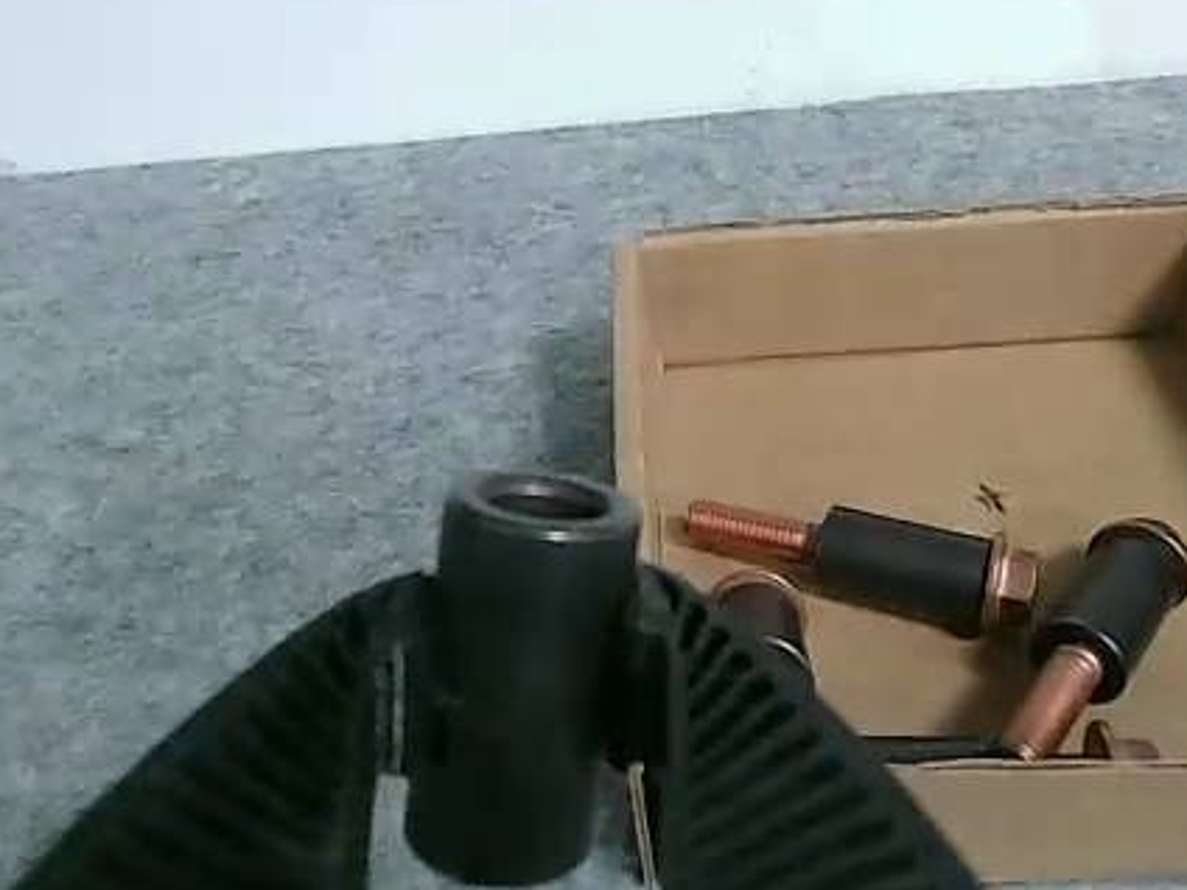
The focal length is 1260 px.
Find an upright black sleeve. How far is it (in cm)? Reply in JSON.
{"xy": [513, 642], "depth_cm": 11.5}
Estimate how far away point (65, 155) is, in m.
0.45
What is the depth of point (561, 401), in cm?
32.8
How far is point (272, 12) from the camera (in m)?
0.43
